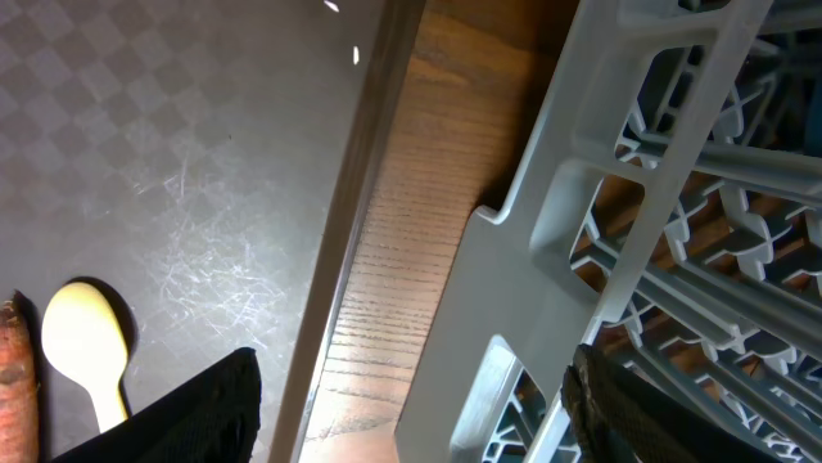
Compared with the fingertips, the pale yellow spoon sits off to the side by 6 inches left.
The fingertips would draw level with the pale yellow spoon after a forward move of 3 inches.
